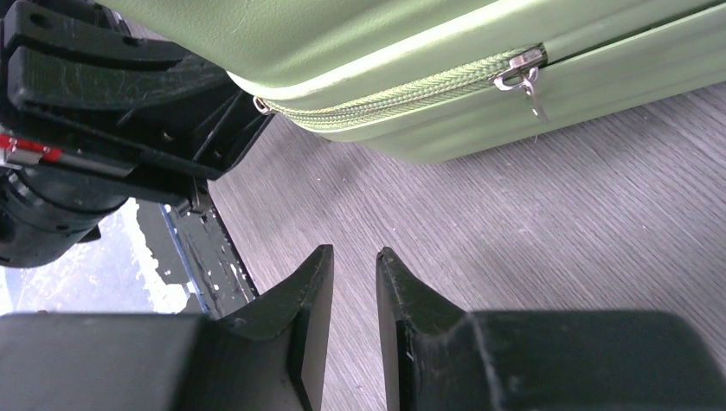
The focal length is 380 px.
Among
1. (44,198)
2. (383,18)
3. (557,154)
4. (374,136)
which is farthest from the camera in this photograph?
(557,154)

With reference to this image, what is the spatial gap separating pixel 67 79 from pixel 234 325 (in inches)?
5.43

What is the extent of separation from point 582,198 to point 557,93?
9.8cm

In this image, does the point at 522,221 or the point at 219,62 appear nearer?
the point at 219,62

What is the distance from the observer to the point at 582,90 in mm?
131

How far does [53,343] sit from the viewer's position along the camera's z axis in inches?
1.24

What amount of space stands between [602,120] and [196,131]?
216mm

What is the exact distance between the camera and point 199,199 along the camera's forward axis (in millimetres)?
202

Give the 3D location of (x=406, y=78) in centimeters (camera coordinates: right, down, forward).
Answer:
(1.2, -3.7, 10.9)

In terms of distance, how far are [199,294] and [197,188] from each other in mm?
192

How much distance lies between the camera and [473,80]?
0.104m

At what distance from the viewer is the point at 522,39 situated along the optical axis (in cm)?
9.2

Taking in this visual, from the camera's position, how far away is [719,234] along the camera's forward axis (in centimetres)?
17.5

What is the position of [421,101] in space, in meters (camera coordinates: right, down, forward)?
(0.018, -0.032, 0.118)

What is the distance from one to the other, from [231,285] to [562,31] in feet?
1.054

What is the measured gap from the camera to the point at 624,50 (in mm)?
103

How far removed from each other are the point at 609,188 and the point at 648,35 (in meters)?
0.121

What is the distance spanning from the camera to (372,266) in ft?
0.875

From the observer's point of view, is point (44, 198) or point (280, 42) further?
point (44, 198)

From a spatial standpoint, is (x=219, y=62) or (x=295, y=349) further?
(x=219, y=62)

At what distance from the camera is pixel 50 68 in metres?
0.142

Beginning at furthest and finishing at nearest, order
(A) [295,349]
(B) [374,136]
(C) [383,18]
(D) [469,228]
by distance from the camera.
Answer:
(D) [469,228], (B) [374,136], (C) [383,18], (A) [295,349]

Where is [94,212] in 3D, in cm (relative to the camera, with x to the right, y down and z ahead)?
(-14.4, 0.4, 19.8)
